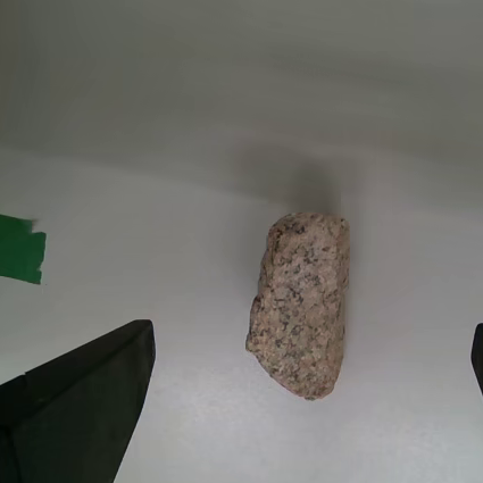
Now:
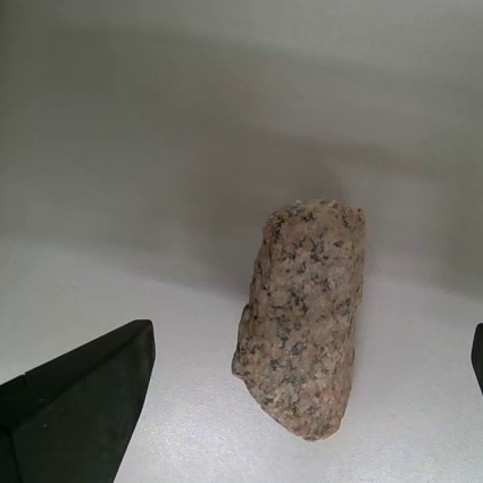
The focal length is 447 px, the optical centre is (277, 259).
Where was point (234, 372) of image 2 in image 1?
[247, 349]
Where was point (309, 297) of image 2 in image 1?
[304, 290]
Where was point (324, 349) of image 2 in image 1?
[317, 329]
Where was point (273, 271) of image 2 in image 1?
[275, 273]
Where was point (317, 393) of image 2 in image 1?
[313, 363]
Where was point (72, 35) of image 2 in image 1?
[98, 70]
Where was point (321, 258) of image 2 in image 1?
[312, 261]
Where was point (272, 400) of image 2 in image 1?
[277, 370]
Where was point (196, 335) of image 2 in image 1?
[214, 318]
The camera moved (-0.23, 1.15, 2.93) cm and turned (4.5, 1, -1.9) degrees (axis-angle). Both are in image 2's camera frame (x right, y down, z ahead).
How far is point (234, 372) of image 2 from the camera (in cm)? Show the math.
Same point in image 1: (247, 349)
Lens distortion: small
With the camera's turn undone = (247, 349) rotated by (-4.5, -1, 1.9) degrees = (235, 385)
Parallax in y = 385 - 372 = 13 px
Pixels from centre = 385 - 259 = 126 px
Depth = (focal length * move down - pixels from centre * move ahead) / parallax = (447 * 1.15 - 126 * 2.93) / 13 = (514.05 - 369.18) / 13 = 144.87 / 13 = 11.1 cm
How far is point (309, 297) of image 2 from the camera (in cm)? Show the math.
Same point in image 1: (304, 290)
Lens distortion: small
With the camera's turn undone = (304, 290) rotated by (-4.5, -1, 1.9) degrees = (295, 326)
Parallax in y = 326 - 297 = 29 px
Pixels from centre = 326 - 259 = 67 px
Depth = (focal length * move down - pixels from centre * move ahead) / parallax = (447 * 1.15 - 67 * 2.93) / 29 = (514.05 - 196.31) / 29 = 317.74 / 29 = 11.0 cm
